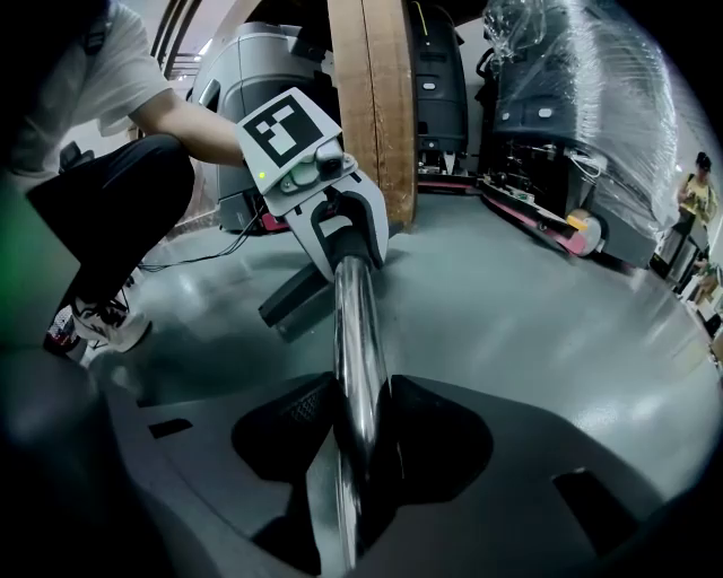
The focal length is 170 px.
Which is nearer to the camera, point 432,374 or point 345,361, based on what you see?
point 345,361

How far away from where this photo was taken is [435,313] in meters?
0.218

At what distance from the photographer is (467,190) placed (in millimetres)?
738

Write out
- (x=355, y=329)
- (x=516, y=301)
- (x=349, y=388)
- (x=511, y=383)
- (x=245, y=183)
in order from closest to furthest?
(x=349, y=388) < (x=355, y=329) < (x=511, y=383) < (x=516, y=301) < (x=245, y=183)

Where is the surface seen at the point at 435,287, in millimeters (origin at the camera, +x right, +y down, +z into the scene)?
(113, -6, 256)

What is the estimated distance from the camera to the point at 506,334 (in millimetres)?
179

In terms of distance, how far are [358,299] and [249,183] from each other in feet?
1.686

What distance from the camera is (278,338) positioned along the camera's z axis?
206 millimetres

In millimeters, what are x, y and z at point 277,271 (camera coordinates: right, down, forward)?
(-179, -40, 329)

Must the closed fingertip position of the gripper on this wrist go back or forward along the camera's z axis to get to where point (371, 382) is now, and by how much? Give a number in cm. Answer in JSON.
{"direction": "back", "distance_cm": 1.9}

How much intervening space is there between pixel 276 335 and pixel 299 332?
0.034 meters

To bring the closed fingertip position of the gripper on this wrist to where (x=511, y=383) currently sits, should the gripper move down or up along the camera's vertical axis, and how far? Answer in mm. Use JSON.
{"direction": "down", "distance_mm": 46}

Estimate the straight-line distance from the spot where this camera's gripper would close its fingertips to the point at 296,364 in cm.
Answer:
10.4

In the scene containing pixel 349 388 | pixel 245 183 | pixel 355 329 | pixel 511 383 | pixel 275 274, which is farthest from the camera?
pixel 245 183

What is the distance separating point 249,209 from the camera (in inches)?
17.25

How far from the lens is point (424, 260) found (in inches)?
12.41

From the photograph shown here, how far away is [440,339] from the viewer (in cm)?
18.8

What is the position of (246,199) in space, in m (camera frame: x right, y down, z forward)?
(-0.352, -0.277, 0.417)

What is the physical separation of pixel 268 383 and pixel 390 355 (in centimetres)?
13.9

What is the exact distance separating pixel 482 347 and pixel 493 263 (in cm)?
21.1

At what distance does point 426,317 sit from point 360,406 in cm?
16.3

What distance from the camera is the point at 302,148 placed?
117 mm

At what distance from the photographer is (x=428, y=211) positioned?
549 mm

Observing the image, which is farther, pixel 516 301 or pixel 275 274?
pixel 275 274

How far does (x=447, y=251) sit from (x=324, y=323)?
0.288 metres

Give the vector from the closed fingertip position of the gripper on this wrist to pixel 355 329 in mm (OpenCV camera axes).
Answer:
(2, -29, 0)

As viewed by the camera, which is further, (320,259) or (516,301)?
(516,301)
